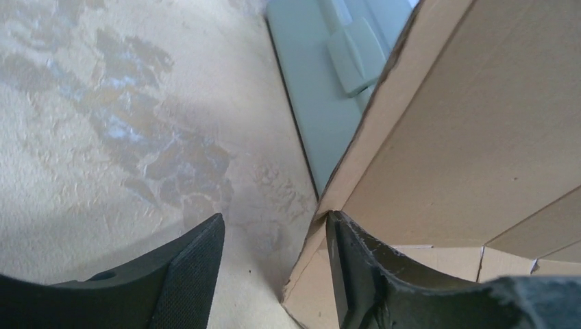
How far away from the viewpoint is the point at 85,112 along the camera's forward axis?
5.73 inches

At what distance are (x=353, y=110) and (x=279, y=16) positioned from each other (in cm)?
22.2

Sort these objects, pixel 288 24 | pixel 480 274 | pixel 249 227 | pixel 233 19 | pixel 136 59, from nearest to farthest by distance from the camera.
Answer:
pixel 136 59 → pixel 249 227 → pixel 480 274 → pixel 233 19 → pixel 288 24

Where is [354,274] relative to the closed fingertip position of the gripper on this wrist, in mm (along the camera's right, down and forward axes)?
(24, 5, -69)

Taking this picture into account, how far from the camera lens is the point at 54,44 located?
0.476 feet

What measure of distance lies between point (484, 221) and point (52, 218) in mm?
294

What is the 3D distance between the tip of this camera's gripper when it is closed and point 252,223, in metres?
0.089

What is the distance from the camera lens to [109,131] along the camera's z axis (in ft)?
0.501

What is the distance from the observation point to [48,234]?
0.113 metres

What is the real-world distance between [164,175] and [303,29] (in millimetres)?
329

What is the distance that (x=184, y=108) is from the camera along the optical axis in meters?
0.213

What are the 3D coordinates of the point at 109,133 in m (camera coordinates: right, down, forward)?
(-0.097, -0.017, 0.153)

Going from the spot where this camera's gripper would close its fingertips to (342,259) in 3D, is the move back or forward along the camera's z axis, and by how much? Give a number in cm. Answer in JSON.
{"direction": "back", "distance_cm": 5.1}

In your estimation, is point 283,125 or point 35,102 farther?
point 283,125

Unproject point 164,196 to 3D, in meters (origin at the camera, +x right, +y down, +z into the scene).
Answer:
(-0.075, 0.017, 0.168)

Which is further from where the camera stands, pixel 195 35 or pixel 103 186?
pixel 195 35

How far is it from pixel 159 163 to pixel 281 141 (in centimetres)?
18.0

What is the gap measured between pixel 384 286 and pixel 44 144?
14.5cm

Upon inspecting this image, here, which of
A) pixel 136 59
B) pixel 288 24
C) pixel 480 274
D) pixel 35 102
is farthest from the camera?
pixel 288 24

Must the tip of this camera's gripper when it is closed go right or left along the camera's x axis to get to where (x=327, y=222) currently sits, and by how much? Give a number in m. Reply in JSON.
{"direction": "right", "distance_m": 0.023}

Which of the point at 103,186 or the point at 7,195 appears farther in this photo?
the point at 103,186

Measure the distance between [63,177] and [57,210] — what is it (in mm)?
15

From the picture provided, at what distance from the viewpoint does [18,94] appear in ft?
0.402

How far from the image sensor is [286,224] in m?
0.276

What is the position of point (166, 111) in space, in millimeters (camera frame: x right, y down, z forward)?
(-86, -37, 196)

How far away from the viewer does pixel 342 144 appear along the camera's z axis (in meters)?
0.352

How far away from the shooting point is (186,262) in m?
0.084
